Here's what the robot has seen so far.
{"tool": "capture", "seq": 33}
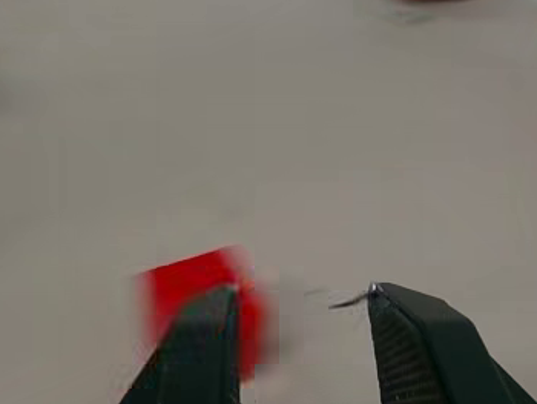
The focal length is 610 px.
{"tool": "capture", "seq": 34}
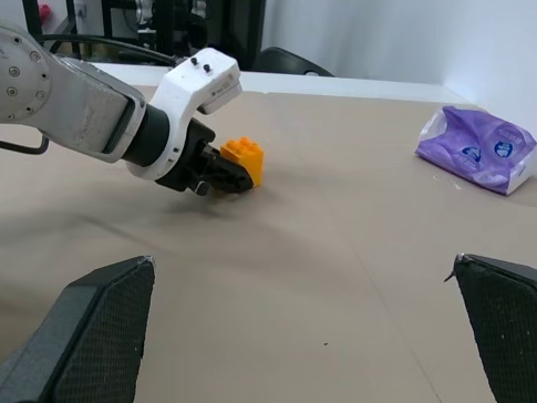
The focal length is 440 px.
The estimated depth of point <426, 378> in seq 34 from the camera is 26.2 centimetres.
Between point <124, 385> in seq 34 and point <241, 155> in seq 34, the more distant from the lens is point <241, 155> in seq 34.
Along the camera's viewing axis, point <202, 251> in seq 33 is 22.8 centimetres out.
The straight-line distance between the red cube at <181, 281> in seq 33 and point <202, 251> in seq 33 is 6.0 centimetres.
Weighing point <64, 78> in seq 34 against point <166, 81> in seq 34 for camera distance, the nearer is point <64, 78> in seq 34.
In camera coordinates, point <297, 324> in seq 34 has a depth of 28.7 centimetres.
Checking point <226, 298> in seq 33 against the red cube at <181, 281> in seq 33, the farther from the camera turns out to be the red cube at <181, 281> in seq 33.
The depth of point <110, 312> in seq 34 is 7.5 centimetres.
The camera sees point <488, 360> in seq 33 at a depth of 7.2 centimetres.
